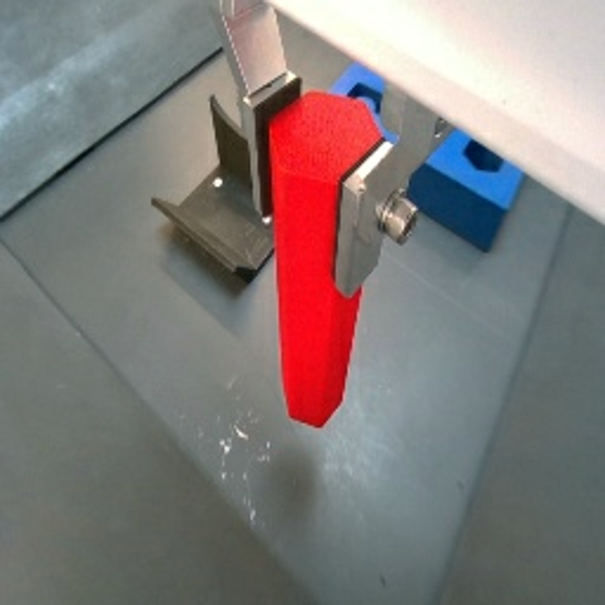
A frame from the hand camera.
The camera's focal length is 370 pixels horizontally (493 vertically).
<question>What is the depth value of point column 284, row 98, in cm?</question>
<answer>13.1 centimeters.</answer>
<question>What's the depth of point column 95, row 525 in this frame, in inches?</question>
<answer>9.9 inches.</answer>
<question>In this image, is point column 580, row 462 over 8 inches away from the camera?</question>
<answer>Yes.</answer>
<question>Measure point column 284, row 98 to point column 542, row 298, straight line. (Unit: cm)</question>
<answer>35.0 centimeters.</answer>
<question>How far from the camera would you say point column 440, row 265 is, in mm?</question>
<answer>395 millimeters.</answer>
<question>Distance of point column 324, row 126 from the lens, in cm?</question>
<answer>12.6 centimeters.</answer>
